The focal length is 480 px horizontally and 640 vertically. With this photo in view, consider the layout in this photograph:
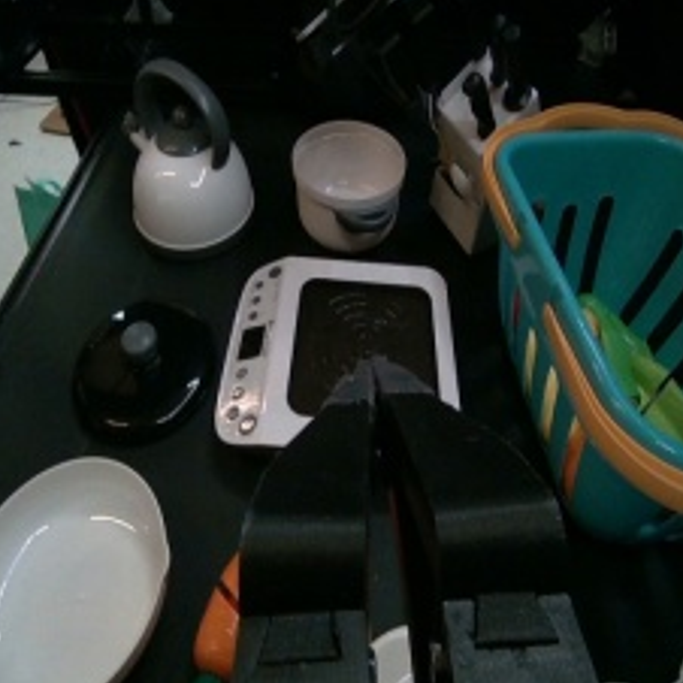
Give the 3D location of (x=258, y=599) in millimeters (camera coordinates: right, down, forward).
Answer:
(-13, 29, 72)

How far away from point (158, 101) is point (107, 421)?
0.805 feet

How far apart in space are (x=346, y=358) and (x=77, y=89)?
55.1cm

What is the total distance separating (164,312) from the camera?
0.422m

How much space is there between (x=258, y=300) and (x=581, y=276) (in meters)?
0.293

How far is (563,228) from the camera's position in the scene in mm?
405

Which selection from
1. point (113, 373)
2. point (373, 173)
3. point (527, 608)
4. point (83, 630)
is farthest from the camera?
point (373, 173)

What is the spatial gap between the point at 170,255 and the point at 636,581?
1.463 feet

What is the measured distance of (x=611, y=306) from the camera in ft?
1.383

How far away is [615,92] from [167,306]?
2.268ft

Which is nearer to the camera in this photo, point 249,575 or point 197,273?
point 249,575

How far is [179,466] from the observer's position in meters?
0.356

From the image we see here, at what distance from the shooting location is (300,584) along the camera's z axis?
0.072 m

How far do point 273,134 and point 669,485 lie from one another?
559mm

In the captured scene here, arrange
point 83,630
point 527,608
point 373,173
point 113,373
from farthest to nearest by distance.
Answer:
point 373,173 > point 113,373 > point 83,630 > point 527,608

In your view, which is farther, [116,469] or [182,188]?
[182,188]

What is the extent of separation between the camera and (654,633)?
0.300 meters

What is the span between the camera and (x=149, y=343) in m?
0.380

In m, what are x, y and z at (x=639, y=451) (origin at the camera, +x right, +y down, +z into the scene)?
(0.142, 0.039, 0.222)

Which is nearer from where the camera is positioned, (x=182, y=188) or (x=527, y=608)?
(x=527, y=608)

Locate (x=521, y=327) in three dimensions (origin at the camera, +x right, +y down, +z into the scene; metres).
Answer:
(0.139, -0.008, 0.364)

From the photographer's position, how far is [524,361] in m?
0.363

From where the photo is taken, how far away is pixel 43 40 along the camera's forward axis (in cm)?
72.8
